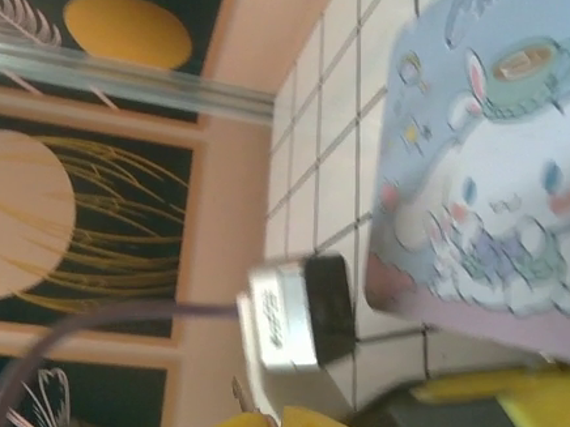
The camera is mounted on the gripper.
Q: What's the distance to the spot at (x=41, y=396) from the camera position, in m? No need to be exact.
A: about 0.66 m
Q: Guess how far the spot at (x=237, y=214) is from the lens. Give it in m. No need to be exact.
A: about 0.82 m
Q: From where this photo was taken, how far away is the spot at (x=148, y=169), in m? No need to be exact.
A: about 0.81 m
